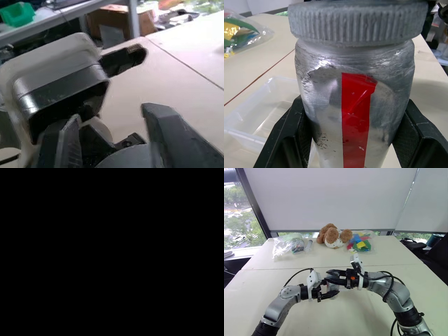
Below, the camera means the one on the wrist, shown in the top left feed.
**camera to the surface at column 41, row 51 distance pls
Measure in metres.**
Roughly 0.139 m.

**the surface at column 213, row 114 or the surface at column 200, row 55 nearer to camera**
The surface at column 213, row 114 is closer.

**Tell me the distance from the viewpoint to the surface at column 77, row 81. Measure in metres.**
0.125 m from the camera.

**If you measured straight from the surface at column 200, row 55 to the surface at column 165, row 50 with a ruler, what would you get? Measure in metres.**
The distance is about 0.074 m.

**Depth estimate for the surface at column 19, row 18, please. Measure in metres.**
1.253 m or so.

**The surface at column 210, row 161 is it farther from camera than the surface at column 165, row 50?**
No

